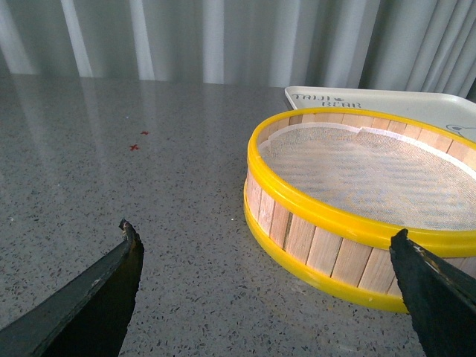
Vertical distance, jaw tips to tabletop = 108 millimeters
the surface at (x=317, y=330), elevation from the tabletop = 0 millimeters
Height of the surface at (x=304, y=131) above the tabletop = 43 millimeters
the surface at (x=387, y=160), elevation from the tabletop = 27 millimeters
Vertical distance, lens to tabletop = 178 millimeters
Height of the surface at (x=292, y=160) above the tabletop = 30 millimeters
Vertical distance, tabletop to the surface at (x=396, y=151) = 31 millimeters
